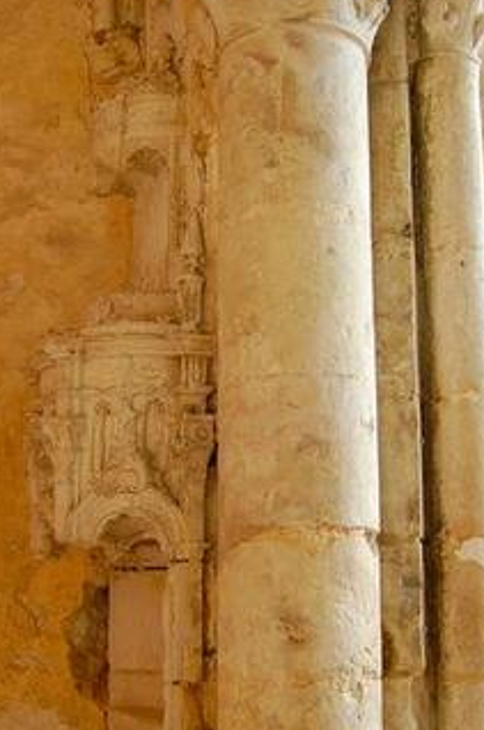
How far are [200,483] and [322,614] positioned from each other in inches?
27.2

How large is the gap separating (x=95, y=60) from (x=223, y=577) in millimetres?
2110

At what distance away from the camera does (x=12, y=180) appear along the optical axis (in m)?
4.24

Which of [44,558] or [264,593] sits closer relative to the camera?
[264,593]

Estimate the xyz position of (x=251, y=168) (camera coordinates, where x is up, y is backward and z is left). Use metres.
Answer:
(0.52, -3.05, -0.02)

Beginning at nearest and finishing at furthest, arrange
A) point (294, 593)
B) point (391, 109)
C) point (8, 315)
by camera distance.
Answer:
point (294, 593) → point (391, 109) → point (8, 315)

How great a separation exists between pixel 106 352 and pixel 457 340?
1.05m

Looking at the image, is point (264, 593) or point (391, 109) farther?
point (391, 109)

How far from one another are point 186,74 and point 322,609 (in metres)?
1.90

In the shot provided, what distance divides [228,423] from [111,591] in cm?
104

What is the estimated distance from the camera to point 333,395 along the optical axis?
2922 mm

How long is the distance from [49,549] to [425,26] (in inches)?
79.2

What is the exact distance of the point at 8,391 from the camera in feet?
13.3

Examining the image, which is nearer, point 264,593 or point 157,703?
point 264,593

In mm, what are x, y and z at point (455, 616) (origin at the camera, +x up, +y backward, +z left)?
(-714, -3181, -606)

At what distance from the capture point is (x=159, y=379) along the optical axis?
11.1ft

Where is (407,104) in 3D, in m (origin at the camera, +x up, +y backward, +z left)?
(0.79, -3.51, -0.50)

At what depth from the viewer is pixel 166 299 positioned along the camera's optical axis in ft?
11.8

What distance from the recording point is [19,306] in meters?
4.11

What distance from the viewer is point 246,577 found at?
2865 millimetres

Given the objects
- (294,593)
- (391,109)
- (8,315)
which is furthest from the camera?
(8,315)

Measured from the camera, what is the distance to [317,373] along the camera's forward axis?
2922 mm

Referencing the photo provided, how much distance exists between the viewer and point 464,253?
343 centimetres
